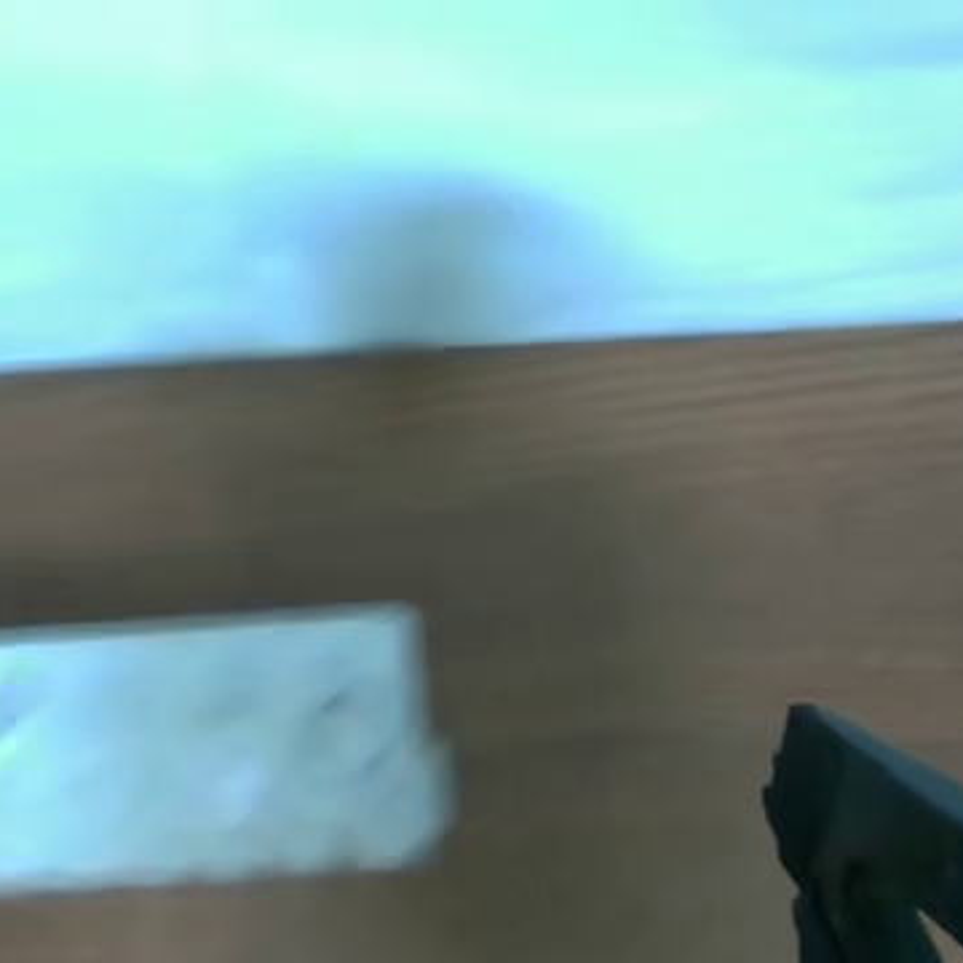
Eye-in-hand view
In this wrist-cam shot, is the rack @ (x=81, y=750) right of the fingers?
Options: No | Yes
No
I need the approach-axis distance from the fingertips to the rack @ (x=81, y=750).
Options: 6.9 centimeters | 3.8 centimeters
6.9 centimeters
